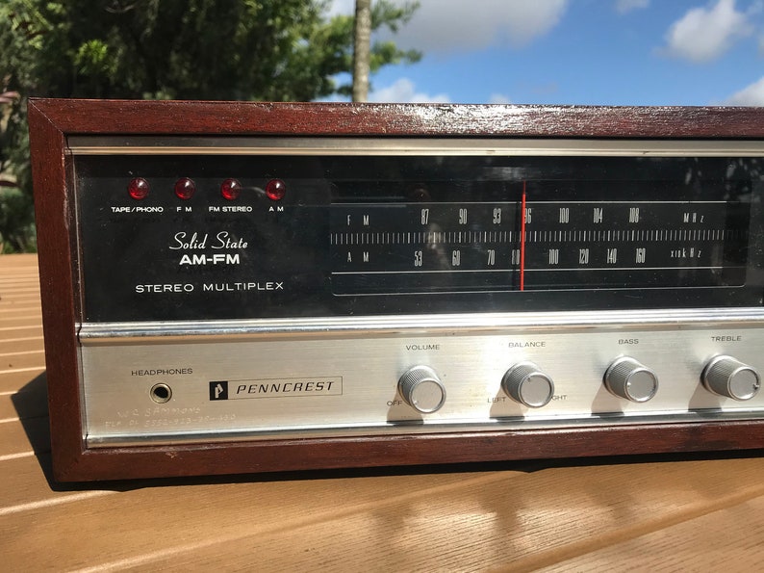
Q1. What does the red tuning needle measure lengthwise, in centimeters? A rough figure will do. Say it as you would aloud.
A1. four centimetres

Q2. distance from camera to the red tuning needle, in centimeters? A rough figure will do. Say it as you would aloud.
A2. thirty-one centimetres

